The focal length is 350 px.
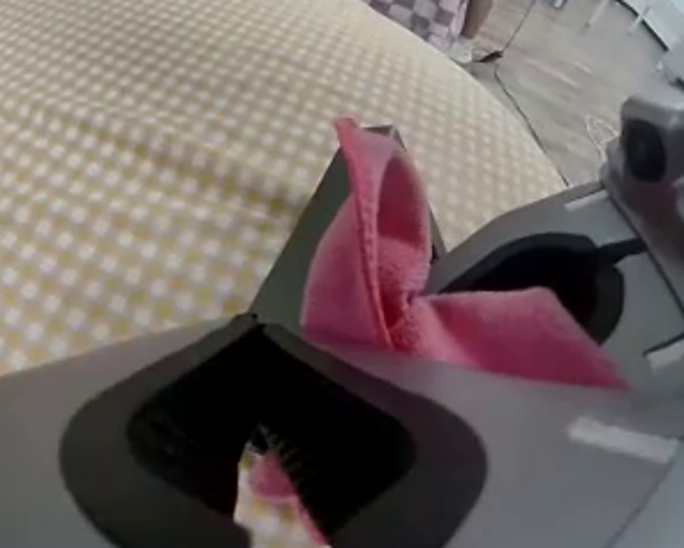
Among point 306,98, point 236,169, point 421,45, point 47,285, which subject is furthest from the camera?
point 421,45

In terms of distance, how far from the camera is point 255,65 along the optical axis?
0.308 meters

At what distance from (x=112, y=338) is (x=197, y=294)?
6.4cm

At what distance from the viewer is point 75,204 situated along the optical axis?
8.38 inches

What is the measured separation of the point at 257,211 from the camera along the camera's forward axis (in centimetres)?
25.8

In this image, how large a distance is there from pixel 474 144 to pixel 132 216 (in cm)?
35.3

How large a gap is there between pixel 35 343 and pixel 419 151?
0.363 m

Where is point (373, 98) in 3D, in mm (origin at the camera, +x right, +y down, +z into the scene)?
(40, -184, 345)

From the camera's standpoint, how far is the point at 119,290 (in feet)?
0.699

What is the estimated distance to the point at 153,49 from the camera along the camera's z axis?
275 mm

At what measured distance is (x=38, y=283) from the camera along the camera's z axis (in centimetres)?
19.5

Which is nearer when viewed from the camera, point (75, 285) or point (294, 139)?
point (75, 285)

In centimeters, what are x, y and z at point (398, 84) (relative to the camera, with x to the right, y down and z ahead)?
(7.5, -21.4, 37.0)

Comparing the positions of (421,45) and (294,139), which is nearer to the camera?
(294,139)

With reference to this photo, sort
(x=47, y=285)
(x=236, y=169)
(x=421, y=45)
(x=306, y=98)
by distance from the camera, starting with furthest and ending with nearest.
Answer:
(x=421, y=45) > (x=306, y=98) > (x=236, y=169) > (x=47, y=285)

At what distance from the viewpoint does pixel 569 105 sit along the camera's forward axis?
8.042 ft

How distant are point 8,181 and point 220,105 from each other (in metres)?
0.203

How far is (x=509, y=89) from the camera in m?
2.265

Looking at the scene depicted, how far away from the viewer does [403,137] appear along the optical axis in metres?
0.339

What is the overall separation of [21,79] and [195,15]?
0.718 ft

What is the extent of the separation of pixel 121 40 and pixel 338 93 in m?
0.253

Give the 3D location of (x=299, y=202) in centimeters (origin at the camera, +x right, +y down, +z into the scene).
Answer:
(-3.3, -5.6, 27.3)
